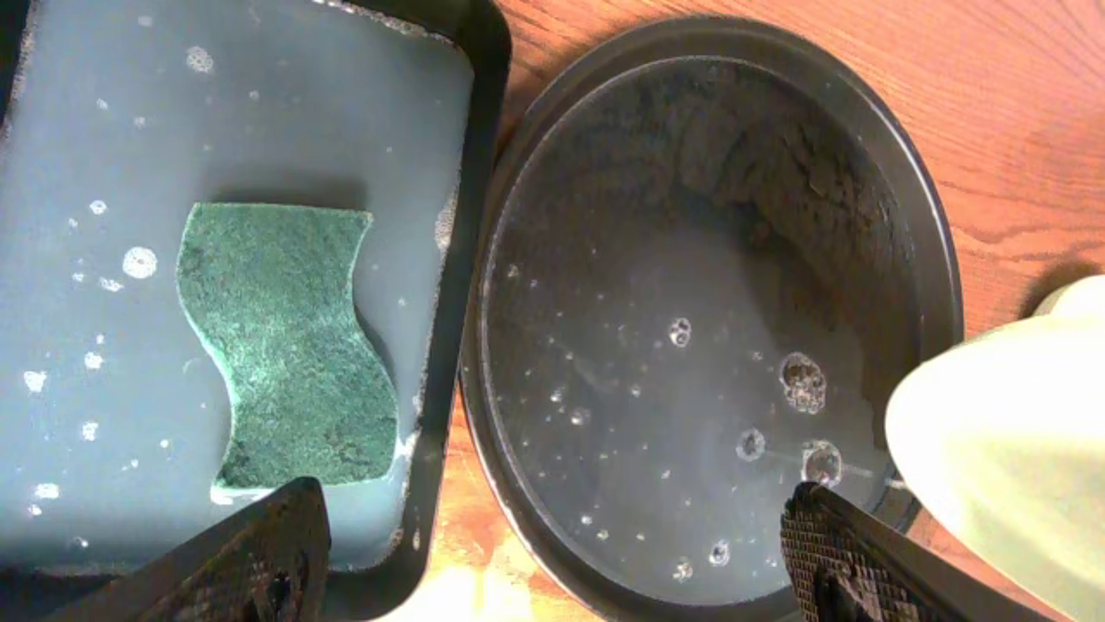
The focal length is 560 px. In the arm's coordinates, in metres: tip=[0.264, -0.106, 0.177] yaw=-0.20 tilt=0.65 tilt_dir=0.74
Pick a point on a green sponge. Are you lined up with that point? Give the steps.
Green sponge: at (285, 348)
Spot straight below the gripper: (393, 402)
Gap right in the image ≈ -0.047 m
Gap up in the image ≈ 0.025 m
Image right, in the arm's axes = (cos(yaw), sin(yaw)) = (cos(-0.20), sin(-0.20)) = (0.980, -0.199)
Image up, in the arm's axes = (-sin(yaw), cos(yaw)) = (0.199, 0.980)
Move = gap right * image right + gap up * image up = -0.047 * (0.980, -0.199) + 0.025 * (0.199, 0.980) = (-0.041, 0.034) m
Target = tip + move = (0.264, -0.106) + (-0.041, 0.034) = (0.223, -0.072) m
Distance to move = sqrt((-0.041)^2 + 0.034^2) = 0.053 m
Lined up (within 0.02 m)? 0.053 >= 0.02, so no
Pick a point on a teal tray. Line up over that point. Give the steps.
Teal tray: at (104, 104)
Spot straight below the gripper: (393, 402)
Gap right in the image ≈ -0.116 m
Gap up in the image ≈ 0.121 m
Image right, in the arm's axes = (cos(yaw), sin(yaw)) = (cos(-0.20), sin(-0.20)) = (0.980, -0.199)
Image up, in the arm's axes = (-sin(yaw), cos(yaw)) = (0.199, 0.980)
Move = gap right * image right + gap up * image up = -0.116 * (0.980, -0.199) + 0.121 * (0.199, 0.980) = (-0.090, 0.142) m
Target = tip + move = (0.264, -0.106) + (-0.090, 0.142) = (0.174, 0.036) m
Distance to move = sqrt((-0.090)^2 + 0.142^2) = 0.168 m
Lined up already (within 0.02 m)? 0.168 >= 0.02, so no
